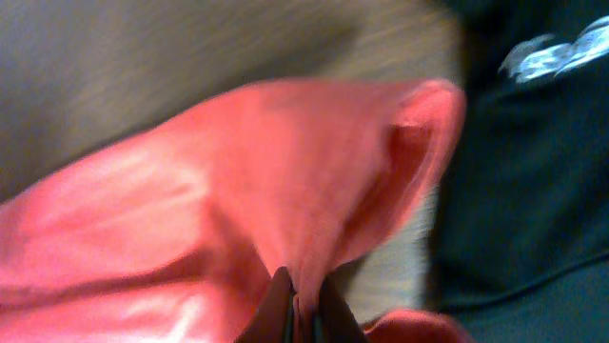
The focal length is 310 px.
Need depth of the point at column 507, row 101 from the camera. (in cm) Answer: From the viewpoint of this photo, the point at column 507, row 101 is 13.9 cm away.
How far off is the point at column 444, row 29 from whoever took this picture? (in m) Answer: The depth of the point at column 444, row 29 is 0.153 m.
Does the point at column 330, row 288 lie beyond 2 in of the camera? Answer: Yes.
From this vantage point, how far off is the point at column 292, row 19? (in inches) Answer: In camera coordinates, the point at column 292, row 19 has a depth of 6.8 in.
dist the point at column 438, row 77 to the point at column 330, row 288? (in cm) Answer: The point at column 438, row 77 and the point at column 330, row 288 are 12.8 cm apart.
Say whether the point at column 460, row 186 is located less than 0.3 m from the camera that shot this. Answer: Yes.
